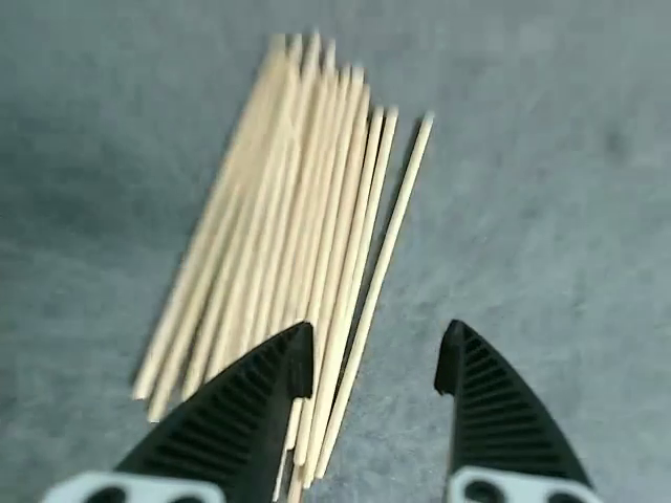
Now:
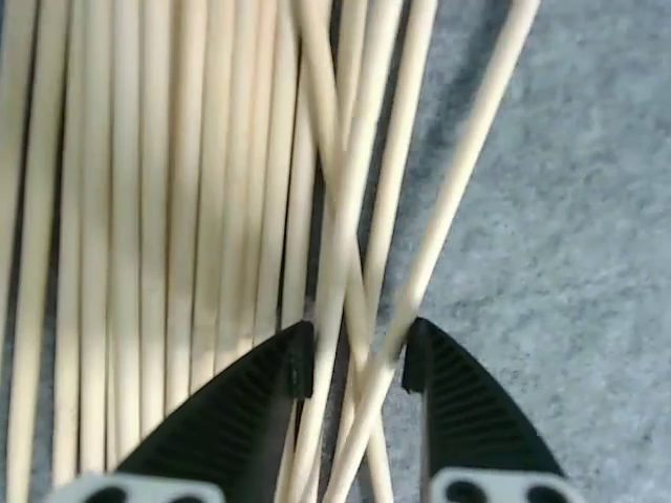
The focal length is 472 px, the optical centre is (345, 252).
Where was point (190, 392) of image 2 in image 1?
hidden
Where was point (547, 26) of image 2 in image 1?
[459, 179]
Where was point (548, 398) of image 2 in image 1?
hidden
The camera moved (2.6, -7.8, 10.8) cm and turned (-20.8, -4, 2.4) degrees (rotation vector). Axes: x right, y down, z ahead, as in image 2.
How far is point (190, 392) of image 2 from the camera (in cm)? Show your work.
Match in image 1: hidden, so can't triangulate
Depth ≈ 14.0 cm
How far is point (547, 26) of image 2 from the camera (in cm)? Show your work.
Match in image 1: (459, 179)
Lens distortion: small
Corrected for the turn = (459, 179) rotated by (20.8, 4, -2.4) degrees = (506, -27)
Parallax in y = -27 − 26 = -53 px
Pixels from centre = -27 − 252 = -279 px
Depth = (focal length × move down − pixels from centre × move ahead) / parallax = (472 × (-7.8) − (-279) × 10.8) / (-53) = (-3681.6 − (-3013.2)) / (-53) = -668.4 / (-53) = 12.6 cm
